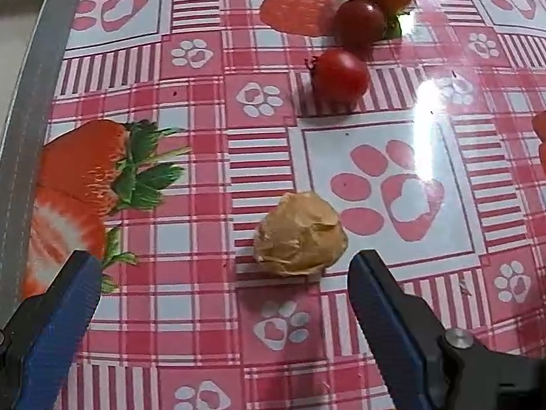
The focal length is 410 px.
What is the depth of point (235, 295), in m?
0.138
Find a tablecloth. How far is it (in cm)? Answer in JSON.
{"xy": [431, 18], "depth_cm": 19.3}
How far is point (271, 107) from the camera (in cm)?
17.4
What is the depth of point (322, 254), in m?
0.123
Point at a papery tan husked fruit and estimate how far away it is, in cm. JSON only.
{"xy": [301, 235], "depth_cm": 12.3}
